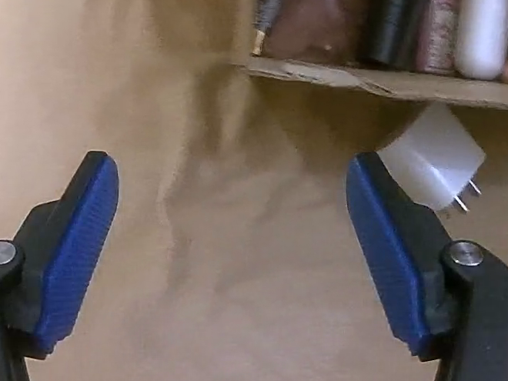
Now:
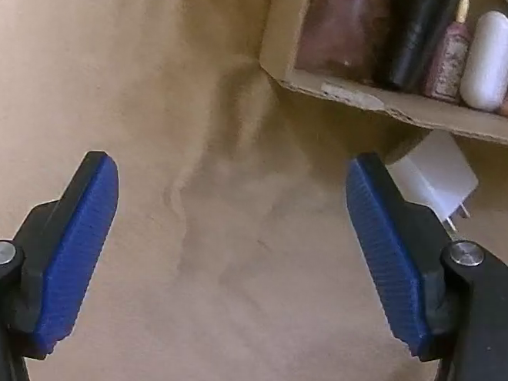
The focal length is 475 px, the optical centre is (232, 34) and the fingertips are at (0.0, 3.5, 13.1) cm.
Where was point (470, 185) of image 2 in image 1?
[477, 160]
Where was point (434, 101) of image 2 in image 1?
[428, 75]
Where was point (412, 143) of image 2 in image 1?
[407, 122]
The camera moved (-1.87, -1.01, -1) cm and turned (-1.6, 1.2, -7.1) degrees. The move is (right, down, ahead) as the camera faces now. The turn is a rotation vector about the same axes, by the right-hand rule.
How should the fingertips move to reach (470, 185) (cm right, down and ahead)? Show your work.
Match in image 1: (477, 160)
Lens distortion: too large to triangulate
Depth by eye ≈ 21.5 cm
Right of the camera ≈ 12.3 cm
Down from the camera ≈ 7.8 cm
From the fingertips = (right, down, depth) - fingertips = (12.3, 7.8, 21.5) - (0.0, 3.5, 13.1) = (12.3, 4.3, 8.4) cm
Would closing now pinch that exact spot? no
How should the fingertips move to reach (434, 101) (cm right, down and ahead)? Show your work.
Match in image 1: (428, 75)
Lens distortion: too large to triangulate
Depth by eye ≈ 23.8 cm
Right of the camera ≈ 10.9 cm
Down from the camera ≈ 3.6 cm
From the fingertips = (right, down, depth) - fingertips = (10.9, 3.6, 23.8) - (0.0, 3.5, 13.1) = (10.9, 0.1, 10.7) cm
Would closing now pinch that exact spot? no
